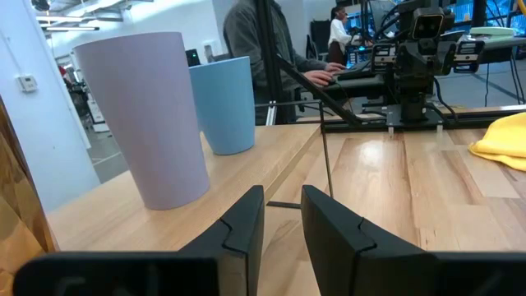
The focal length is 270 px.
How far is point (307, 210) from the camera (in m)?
0.097
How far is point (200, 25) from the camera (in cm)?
495.9
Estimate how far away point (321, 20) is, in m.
5.035
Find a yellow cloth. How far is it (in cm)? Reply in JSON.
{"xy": [501, 147], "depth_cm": 47.7}
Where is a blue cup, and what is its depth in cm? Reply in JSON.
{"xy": [222, 78], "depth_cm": 26.6}
